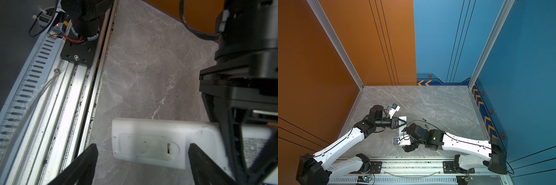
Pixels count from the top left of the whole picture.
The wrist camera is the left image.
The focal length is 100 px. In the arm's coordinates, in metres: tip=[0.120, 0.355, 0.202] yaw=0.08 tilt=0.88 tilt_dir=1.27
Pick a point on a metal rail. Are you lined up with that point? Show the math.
Metal rail: pixel (76, 96)
Spot straight below the gripper: (136, 145)
Offset right in the picture ≈ -0.090 m
Offset up in the picture ≈ 0.086 m
Picture right, in the arm's axes = (cos(yaw), sin(yaw)) = (cos(0.08), sin(0.08)) = (0.997, 0.080)
Picture up, in the arm's axes = (-sin(yaw), cos(yaw)) = (-0.080, 0.997)
Move = offset right × picture right + offset up × picture up = -0.090 × (0.997, 0.080) + 0.086 × (-0.080, 0.997) = (-0.097, 0.079) m
Target = tip + move = (0.120, 0.355) + (-0.097, 0.079) = (0.023, 0.434) m
Length of the move = √((-0.097)² + 0.079²) = 0.125 m
Lined up (within 0.02 m)? 0.125 ≥ 0.02, so no
